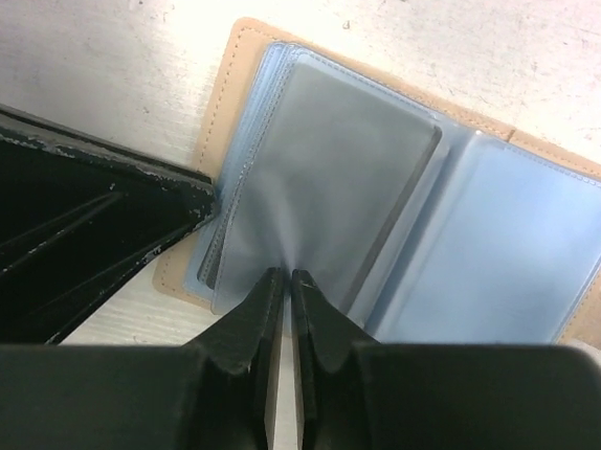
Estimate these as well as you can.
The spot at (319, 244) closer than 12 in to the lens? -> yes
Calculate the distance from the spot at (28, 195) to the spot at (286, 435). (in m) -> 0.140 m
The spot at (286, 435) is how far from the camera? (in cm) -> 17.7 cm
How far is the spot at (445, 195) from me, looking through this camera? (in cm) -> 14.4 cm
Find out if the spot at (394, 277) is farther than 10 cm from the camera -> yes
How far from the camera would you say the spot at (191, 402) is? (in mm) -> 34 mm
